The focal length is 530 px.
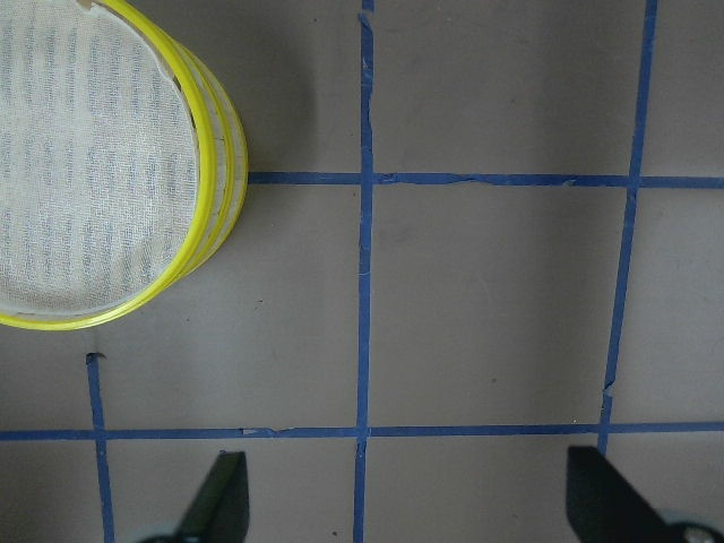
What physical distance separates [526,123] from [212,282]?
30.6cm

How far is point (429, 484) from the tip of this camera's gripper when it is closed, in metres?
0.390

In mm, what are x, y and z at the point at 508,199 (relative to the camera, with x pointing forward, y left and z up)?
(463, -127, 63)

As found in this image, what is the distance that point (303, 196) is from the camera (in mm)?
454

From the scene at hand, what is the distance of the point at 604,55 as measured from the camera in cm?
44.2

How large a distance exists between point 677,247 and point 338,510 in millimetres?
405

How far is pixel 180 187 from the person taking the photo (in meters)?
0.357

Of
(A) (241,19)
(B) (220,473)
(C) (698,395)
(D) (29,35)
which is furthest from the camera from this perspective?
(C) (698,395)

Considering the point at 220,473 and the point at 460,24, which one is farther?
the point at 460,24

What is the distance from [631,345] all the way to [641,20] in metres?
0.287

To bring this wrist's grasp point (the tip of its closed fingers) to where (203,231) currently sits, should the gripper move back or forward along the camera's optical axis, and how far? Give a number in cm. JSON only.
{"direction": "forward", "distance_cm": 17.7}

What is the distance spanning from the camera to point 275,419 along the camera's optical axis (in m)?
0.494

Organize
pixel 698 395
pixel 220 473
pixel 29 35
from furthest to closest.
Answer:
pixel 698 395 > pixel 29 35 > pixel 220 473

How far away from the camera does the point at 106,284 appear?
0.366m

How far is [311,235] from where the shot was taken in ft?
1.513

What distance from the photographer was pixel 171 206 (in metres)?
0.359

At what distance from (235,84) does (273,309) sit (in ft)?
0.635

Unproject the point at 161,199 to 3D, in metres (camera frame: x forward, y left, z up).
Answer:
(0.358, 0.138, 0.049)

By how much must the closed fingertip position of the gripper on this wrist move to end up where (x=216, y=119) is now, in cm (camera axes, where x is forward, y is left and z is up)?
(19.4, 11.1, 16.0)

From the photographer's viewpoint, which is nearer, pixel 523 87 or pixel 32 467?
pixel 523 87

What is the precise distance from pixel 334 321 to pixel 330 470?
0.149 m

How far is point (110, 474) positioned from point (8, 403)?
0.113 meters

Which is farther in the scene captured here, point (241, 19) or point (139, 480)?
point (139, 480)

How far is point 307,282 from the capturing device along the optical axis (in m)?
0.469

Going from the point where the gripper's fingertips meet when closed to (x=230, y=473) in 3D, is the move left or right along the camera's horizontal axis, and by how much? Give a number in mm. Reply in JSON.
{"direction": "left", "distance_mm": 45}

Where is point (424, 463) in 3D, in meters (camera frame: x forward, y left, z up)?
(0.511, -0.059, -0.186)

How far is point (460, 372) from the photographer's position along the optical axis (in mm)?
494
